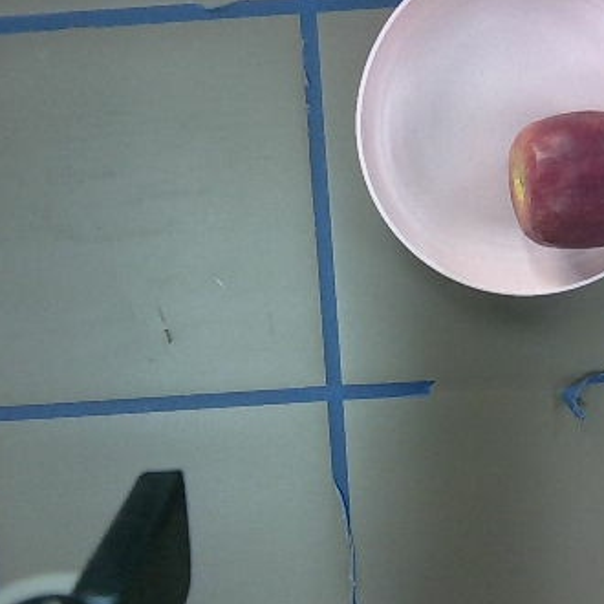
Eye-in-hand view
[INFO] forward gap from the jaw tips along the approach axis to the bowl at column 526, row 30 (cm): 36.6
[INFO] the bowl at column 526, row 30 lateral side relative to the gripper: right
